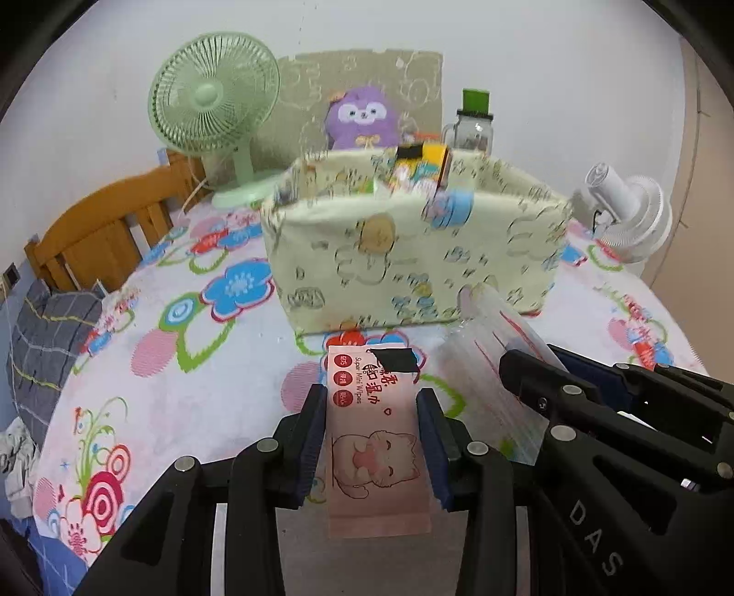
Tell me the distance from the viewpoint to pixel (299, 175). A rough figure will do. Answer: 8 inches
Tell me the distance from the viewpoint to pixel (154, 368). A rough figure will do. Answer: 7 inches
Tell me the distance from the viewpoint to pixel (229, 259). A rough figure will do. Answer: 12 inches
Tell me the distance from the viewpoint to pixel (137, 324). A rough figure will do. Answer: 9 inches
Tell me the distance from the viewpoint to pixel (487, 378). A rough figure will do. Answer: 5 inches
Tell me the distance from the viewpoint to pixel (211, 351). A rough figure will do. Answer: 8 inches
